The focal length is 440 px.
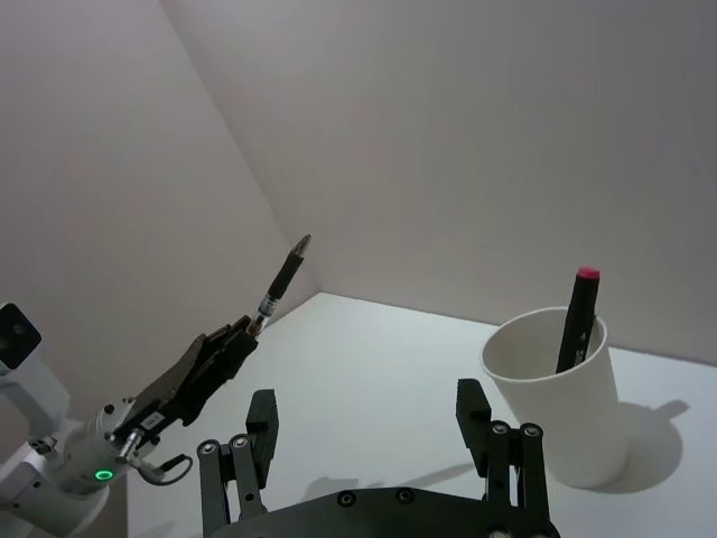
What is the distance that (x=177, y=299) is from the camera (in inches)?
33.25

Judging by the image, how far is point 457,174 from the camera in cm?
49.3

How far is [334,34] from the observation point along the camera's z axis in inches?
20.45

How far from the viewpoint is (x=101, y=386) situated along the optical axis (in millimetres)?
793

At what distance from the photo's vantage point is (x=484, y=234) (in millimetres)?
516

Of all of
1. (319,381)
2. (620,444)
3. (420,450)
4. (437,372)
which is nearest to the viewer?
(620,444)

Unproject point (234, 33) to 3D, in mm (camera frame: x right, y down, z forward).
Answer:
(-195, -373, 689)

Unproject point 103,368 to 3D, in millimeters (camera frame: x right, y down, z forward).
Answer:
(-460, 178, 790)

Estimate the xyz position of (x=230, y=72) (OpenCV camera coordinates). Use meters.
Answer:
(-0.228, -0.351, 0.780)

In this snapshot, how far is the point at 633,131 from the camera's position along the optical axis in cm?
31.2

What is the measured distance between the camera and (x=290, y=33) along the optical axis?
584 millimetres

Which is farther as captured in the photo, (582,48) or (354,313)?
(354,313)

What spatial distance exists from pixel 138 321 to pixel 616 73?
0.808 meters

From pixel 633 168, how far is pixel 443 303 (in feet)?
1.199

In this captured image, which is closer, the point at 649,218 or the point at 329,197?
the point at 649,218

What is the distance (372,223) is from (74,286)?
52.1 centimetres

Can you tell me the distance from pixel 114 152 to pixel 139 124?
0.066 meters

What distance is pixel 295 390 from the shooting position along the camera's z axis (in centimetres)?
70.8

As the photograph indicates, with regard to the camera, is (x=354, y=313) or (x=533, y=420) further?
(x=354, y=313)

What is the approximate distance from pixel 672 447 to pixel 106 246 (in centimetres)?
82.6

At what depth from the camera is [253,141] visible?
829 mm

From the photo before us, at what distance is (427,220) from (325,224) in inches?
10.69

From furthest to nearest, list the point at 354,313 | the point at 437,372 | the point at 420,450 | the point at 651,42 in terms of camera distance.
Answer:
the point at 354,313 > the point at 437,372 > the point at 420,450 > the point at 651,42
